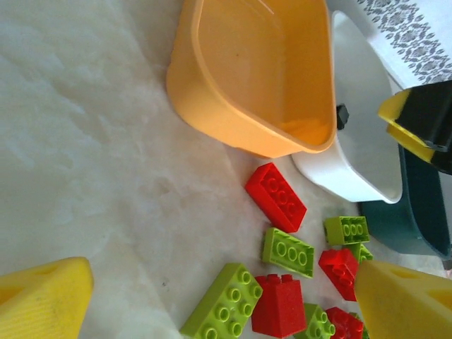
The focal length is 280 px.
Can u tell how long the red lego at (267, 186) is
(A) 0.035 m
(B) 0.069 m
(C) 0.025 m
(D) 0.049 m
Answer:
B
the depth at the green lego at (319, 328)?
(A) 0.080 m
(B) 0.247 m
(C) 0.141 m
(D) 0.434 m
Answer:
B
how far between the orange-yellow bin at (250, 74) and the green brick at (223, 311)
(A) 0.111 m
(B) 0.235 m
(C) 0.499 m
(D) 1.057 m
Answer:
B
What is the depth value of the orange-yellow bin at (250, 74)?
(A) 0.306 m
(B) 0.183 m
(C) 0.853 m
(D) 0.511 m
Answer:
A
